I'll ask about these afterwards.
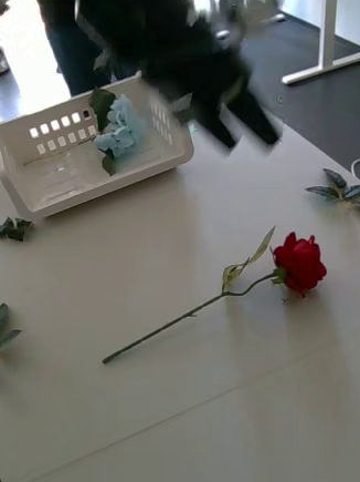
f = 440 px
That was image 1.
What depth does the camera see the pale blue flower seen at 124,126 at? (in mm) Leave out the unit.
939
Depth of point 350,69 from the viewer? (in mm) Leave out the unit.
2830
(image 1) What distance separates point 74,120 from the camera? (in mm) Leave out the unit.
1027
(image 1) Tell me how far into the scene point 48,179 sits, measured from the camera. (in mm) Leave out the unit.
964
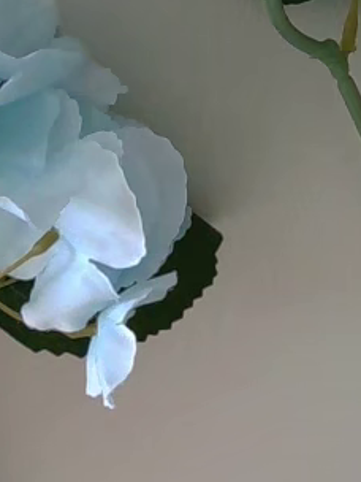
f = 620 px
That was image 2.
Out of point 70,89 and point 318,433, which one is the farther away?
point 318,433
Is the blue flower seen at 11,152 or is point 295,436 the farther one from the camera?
point 295,436
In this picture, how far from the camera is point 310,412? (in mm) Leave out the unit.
302
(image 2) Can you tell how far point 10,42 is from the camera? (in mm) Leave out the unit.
171
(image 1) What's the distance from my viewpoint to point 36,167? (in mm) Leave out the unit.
1014
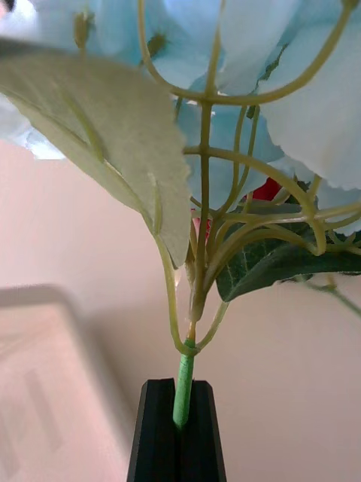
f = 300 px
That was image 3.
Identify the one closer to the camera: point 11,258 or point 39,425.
point 39,425
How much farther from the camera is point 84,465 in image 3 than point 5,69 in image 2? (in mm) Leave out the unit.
105
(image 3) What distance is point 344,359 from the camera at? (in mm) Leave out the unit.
257
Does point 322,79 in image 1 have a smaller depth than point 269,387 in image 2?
No
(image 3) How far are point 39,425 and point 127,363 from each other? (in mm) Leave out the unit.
96
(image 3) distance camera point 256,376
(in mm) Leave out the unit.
263
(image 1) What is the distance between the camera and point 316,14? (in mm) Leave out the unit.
3359
